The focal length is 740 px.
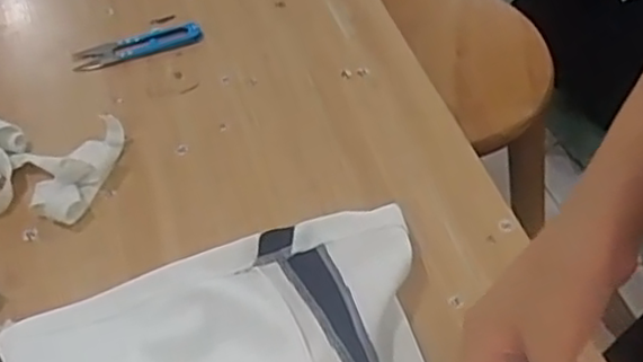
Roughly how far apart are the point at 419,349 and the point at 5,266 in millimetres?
303

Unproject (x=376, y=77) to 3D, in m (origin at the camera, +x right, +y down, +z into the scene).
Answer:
(0.048, -0.091, 0.647)

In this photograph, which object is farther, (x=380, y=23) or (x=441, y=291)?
(x=380, y=23)

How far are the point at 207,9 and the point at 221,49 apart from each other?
5.5cm

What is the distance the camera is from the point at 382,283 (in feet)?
1.628

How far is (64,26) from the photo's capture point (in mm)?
697

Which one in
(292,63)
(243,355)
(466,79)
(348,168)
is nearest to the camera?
(243,355)

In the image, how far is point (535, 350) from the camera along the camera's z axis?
0.373 metres

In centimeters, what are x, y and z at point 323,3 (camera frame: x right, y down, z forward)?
(0.2, -17.2, 71.2)

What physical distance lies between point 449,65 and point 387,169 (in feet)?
0.802

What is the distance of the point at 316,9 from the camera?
708 mm

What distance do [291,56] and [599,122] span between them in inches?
40.50

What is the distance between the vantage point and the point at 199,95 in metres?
0.637

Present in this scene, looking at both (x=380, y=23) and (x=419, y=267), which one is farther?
(x=380, y=23)

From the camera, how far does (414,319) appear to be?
1.653 feet

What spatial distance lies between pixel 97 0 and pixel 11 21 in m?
0.083

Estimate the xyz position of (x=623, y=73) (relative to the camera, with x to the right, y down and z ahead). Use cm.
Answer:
(60.0, -21.4, 148.4)

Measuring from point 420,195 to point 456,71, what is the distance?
260 mm

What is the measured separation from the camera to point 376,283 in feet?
1.631

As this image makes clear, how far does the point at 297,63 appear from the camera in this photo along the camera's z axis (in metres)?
0.658

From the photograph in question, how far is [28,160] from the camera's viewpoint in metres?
0.591

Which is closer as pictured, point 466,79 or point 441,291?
point 441,291

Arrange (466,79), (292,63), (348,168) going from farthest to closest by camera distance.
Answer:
1. (466,79)
2. (292,63)
3. (348,168)
